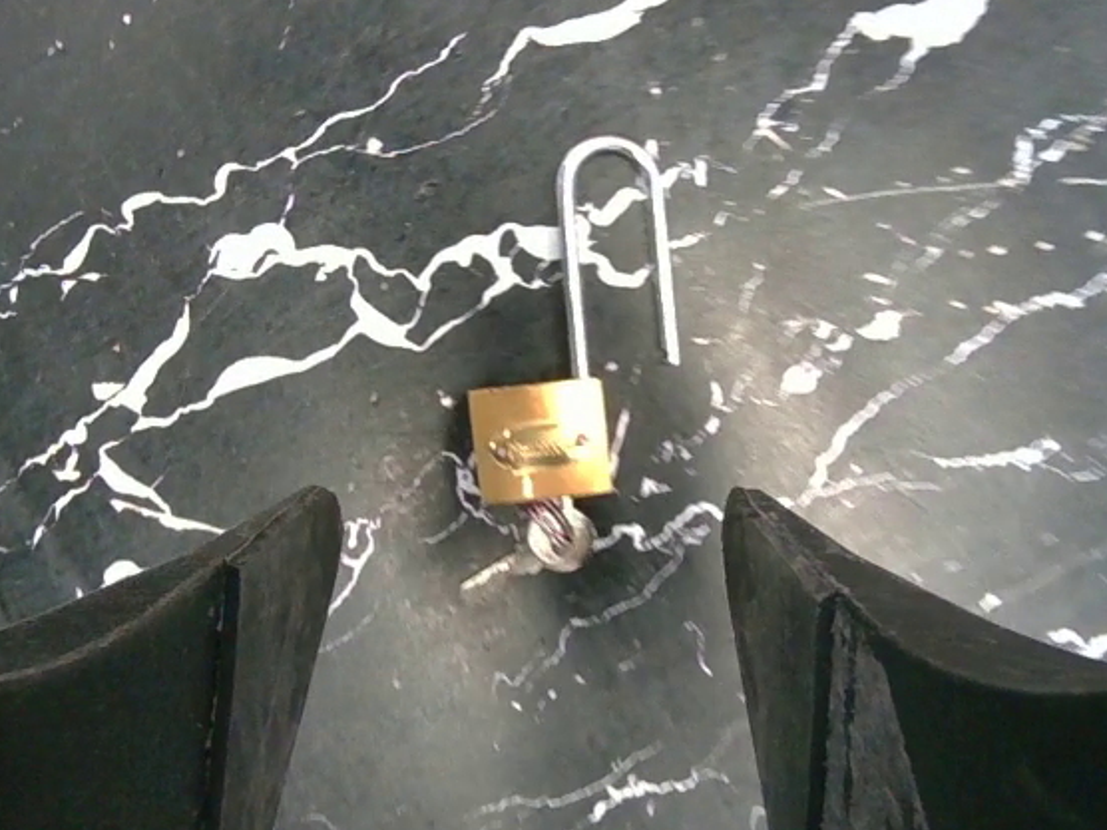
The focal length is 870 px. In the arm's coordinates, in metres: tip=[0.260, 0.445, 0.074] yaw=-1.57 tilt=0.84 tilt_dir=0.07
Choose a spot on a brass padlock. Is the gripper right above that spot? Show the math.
Brass padlock: pixel (536, 422)
Spot straight below the gripper: (547, 479)
Offset right in the image ≈ -0.003 m
Offset up in the image ≈ 0.012 m
Image right, in the arm's axes = (cos(yaw), sin(yaw)) = (cos(-1.57), sin(-1.57)) = (0.001, -1.000)
Image up, in the arm's axes = (-sin(yaw), cos(yaw)) = (1.000, 0.001)
Move = offset right × image right + offset up × image up = -0.003 × (0.001, -1.000) + 0.012 × (1.000, 0.001) = (0.012, 0.003) m
Target = tip + move = (0.260, 0.445) + (0.012, 0.003) = (0.272, 0.448) m
Distance to move = √(0.012² + 0.003²) = 0.012 m
Lined up (within 0.02 m)? 0.012 < 0.02, so yes
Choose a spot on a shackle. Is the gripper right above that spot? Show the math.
Shackle: pixel (608, 144)
Spot straight below the gripper: (547, 479)
Offset right in the image ≈ 0.013 m
Offset up in the image ≈ 0.075 m
Image right, in the arm's axes = (cos(yaw), sin(yaw)) = (cos(-1.57), sin(-1.57)) = (0.001, -1.000)
Image up, in the arm's axes = (-sin(yaw), cos(yaw)) = (1.000, 0.001)
Move = offset right × image right + offset up × image up = 0.013 × (0.001, -1.000) + 0.075 × (1.000, 0.001) = (0.075, -0.013) m
Target = tip + move = (0.260, 0.445) + (0.075, -0.013) = (0.335, 0.432) m
Distance to move = √(0.075² + (-0.013)²) = 0.076 m
Lined up (within 0.02 m)? 0.076 ≥ 0.02, so no
